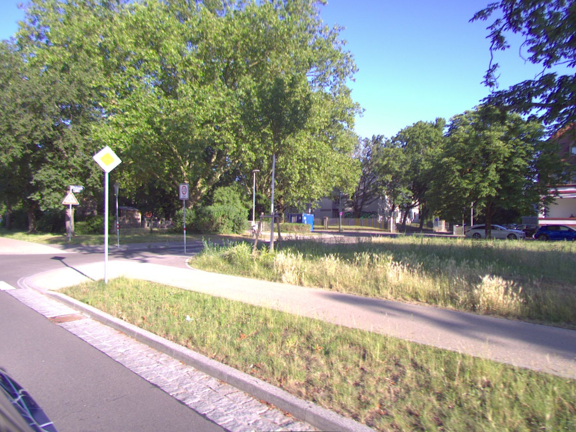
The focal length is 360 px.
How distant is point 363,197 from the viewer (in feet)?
206

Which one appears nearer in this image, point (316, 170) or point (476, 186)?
point (476, 186)

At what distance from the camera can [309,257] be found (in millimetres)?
9620

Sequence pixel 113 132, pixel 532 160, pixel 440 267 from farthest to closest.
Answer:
pixel 532 160 > pixel 113 132 > pixel 440 267

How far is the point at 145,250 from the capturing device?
1665cm

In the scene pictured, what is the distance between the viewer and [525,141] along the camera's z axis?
2621cm

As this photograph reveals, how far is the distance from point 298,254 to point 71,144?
777 inches

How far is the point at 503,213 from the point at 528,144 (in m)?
21.8

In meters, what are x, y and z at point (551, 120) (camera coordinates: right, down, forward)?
(6.61, -2.32, 8.76)

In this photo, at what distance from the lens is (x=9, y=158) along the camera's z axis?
2071 centimetres

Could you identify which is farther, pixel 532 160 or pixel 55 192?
pixel 532 160

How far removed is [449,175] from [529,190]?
5.88 metres

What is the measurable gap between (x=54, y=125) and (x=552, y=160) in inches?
1367

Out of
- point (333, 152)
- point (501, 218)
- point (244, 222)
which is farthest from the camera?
point (501, 218)

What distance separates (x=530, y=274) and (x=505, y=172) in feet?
81.9

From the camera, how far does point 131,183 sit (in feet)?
131

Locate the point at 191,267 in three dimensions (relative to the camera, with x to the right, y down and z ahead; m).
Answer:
(-2.65, 1.37, 10.00)

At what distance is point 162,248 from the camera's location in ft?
58.0

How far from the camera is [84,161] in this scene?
2203 centimetres

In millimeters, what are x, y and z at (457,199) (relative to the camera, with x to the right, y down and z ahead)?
(13649, -1293, 28322)

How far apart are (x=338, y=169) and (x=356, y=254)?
32.3 meters

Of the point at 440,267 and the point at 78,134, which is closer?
the point at 440,267

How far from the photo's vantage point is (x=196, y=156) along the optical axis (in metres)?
22.1
